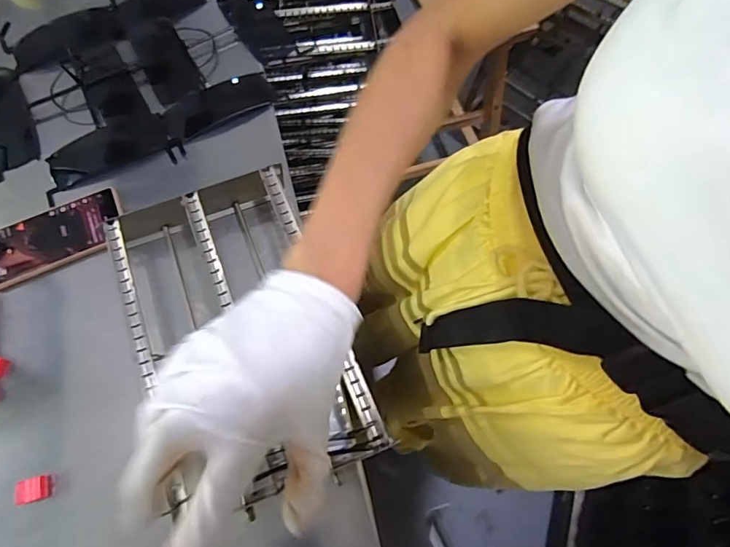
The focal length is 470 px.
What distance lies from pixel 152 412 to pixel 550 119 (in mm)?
345

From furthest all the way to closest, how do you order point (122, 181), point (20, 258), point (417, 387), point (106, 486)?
point (417, 387) → point (122, 181) → point (20, 258) → point (106, 486)

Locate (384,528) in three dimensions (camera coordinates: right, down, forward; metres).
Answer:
(0.037, 0.617, 1.187)

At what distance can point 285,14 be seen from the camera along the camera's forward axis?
0.76 metres

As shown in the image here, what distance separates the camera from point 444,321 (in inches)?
17.17

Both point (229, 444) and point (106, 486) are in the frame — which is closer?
point (229, 444)

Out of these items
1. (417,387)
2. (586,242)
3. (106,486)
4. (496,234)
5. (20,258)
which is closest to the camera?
(586,242)

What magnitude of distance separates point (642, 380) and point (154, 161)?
0.54 metres

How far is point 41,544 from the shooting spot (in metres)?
0.41

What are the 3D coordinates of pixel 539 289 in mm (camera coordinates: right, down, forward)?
(122, 10, 358)

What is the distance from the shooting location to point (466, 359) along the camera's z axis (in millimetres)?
450

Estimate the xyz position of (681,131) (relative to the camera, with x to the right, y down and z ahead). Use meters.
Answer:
(0.113, -0.053, 0.186)

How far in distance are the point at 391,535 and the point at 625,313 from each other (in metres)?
1.05

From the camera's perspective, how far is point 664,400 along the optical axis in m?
0.34

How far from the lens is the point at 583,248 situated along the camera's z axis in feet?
1.08

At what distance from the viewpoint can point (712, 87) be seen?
0.18 metres

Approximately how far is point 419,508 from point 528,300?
3.379 ft

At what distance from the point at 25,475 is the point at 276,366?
14.60 inches

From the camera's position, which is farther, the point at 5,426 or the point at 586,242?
the point at 5,426

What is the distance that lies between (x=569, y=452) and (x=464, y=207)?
21.2 centimetres

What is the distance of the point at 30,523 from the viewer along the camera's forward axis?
41.3 cm

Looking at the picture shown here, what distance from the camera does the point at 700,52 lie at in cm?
17.6

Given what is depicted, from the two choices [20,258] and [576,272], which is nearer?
[576,272]
